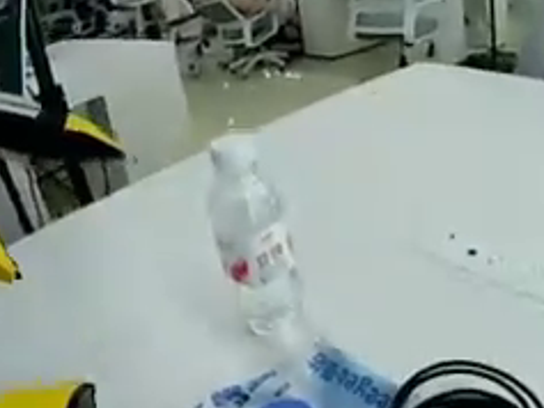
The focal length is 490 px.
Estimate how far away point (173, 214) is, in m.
0.64
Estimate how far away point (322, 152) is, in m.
0.76
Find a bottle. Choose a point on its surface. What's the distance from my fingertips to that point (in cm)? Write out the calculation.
Where the fingertips would meet: at (382, 374), depth: about 12.8 cm
Bottle: at (255, 246), depth: about 36.9 cm
Ahead = object depth - fingertip depth = 36.9 - 12.8 = 24.1 cm
Right of the fingertips: about -7.7 cm
Down from the fingertips: about -0.1 cm
Straight-line distance = sqrt(ahead^2 + right^2 + down^2) = sqrt(24.1^2 + (-7.7)^2 + (-0.1)^2) = 25.3 cm
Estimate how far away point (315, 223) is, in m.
0.58
